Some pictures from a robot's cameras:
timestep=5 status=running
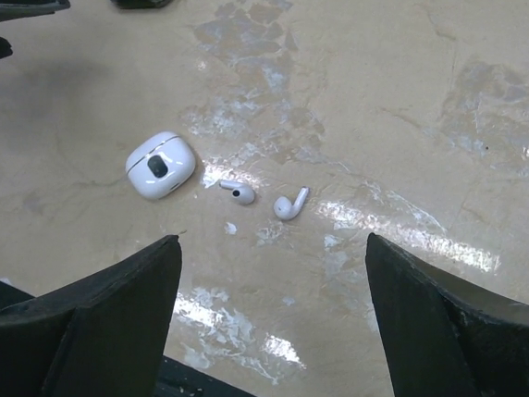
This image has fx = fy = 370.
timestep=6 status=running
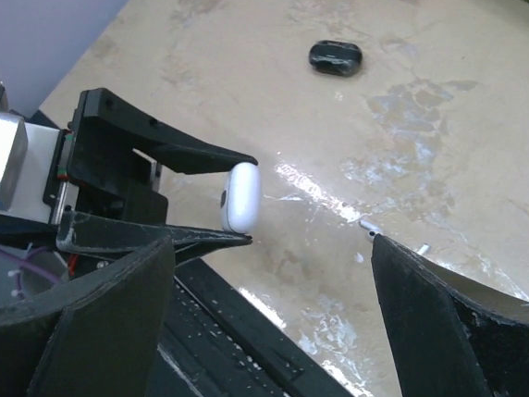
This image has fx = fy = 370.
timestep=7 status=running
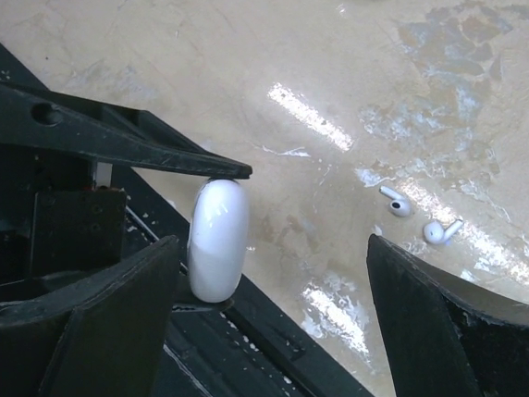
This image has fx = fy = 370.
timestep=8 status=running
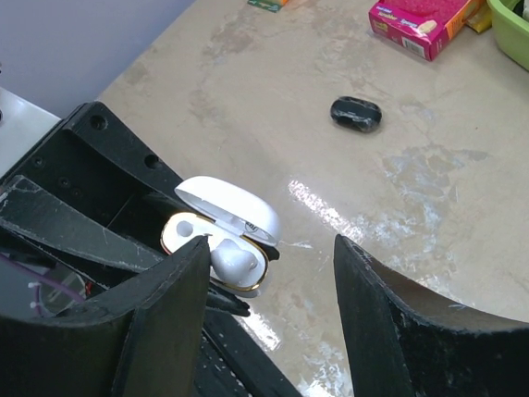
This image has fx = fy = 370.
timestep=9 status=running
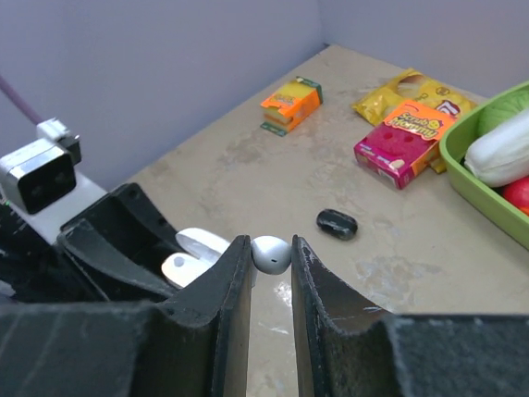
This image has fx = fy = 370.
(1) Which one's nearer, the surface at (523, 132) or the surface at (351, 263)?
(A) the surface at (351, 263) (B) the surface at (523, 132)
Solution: (B) the surface at (523, 132)
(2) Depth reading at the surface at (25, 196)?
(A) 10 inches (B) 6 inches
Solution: (A) 10 inches
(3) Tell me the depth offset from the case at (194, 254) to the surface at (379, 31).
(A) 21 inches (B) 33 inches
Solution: (A) 21 inches
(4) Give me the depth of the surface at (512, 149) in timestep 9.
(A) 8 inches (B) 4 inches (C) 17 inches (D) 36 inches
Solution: (C) 17 inches
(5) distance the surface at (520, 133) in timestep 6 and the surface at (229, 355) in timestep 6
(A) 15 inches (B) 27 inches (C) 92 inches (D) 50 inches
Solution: (A) 15 inches
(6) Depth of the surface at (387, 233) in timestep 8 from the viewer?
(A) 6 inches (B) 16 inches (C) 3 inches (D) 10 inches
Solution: (B) 16 inches
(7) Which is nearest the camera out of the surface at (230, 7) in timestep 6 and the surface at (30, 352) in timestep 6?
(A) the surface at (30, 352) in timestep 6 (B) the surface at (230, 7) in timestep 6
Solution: (A) the surface at (30, 352) in timestep 6
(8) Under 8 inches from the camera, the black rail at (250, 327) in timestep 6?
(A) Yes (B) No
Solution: (B) No
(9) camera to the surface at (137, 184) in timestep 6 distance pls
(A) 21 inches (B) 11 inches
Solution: (B) 11 inches
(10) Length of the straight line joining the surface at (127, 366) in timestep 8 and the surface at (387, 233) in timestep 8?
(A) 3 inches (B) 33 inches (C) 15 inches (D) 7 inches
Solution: (C) 15 inches
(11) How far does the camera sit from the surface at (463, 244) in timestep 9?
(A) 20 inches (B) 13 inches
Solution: (A) 20 inches
